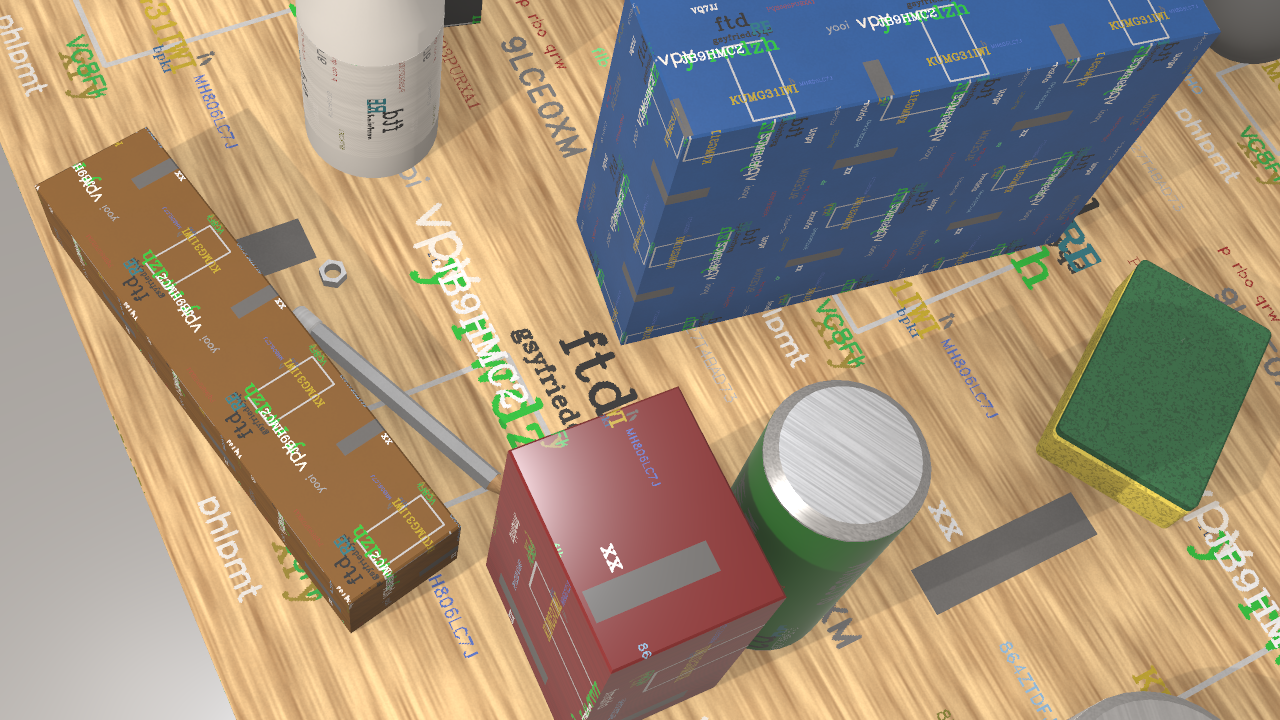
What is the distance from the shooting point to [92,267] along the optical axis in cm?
56.7

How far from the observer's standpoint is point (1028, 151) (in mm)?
578

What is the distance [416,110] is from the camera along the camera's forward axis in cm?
60.6

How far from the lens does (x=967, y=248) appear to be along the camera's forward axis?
0.646 m

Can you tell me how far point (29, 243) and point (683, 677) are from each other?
98.1 centimetres

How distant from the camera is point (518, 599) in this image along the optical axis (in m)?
0.536

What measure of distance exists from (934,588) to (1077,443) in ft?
0.265

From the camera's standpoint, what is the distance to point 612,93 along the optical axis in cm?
55.0

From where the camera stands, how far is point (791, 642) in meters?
0.568

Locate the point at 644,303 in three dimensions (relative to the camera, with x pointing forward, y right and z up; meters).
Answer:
(0.590, 0.002, 0.022)

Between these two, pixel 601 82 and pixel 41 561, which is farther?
pixel 41 561

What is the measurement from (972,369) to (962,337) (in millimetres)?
15

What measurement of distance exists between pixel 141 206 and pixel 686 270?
0.205 meters

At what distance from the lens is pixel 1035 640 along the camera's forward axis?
592mm

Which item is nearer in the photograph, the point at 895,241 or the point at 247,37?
the point at 895,241

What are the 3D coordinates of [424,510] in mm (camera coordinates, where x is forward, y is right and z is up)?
(538, -76, -53)

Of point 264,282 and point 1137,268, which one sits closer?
point 264,282
